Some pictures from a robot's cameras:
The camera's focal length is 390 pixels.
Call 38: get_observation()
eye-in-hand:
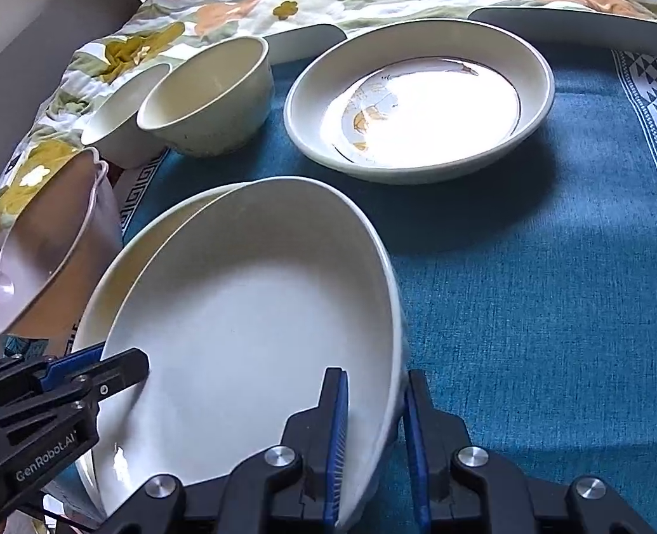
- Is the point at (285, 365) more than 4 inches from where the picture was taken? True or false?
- True.
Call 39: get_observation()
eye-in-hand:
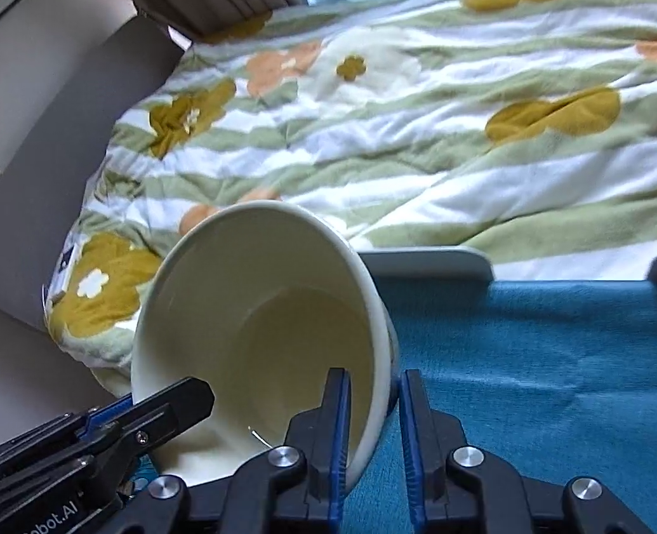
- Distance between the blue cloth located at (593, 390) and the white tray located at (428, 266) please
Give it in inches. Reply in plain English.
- Roughly 5.1 inches in a straight line.
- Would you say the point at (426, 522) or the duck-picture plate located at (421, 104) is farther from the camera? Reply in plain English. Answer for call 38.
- The duck-picture plate located at (421, 104) is the farther one.
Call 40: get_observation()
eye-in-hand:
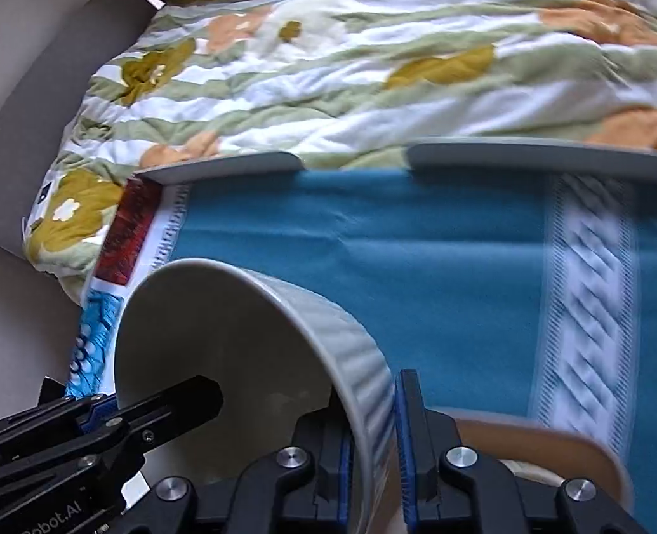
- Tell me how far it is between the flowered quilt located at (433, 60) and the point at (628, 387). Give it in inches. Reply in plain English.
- It comes to 25.0 inches.
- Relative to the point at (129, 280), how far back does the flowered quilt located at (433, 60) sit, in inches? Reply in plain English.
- 6.9 inches farther.
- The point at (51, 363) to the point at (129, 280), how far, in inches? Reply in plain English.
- I'd say 35.6 inches.
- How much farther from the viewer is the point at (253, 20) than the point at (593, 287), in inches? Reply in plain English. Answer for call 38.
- Looks like 27.0 inches.
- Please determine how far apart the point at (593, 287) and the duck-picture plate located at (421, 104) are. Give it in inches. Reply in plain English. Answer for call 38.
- They're about 6.4 inches apart.
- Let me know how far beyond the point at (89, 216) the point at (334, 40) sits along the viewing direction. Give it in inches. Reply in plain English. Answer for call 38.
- Around 3.4 inches, I think.
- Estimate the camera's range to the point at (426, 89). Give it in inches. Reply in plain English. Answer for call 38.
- It's 9.9 inches away.
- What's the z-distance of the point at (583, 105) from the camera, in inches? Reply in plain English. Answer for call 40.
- Depth: 17.9 inches.
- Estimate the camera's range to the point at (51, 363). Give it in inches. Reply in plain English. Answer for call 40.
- It's roughly 39.6 inches from the lens.
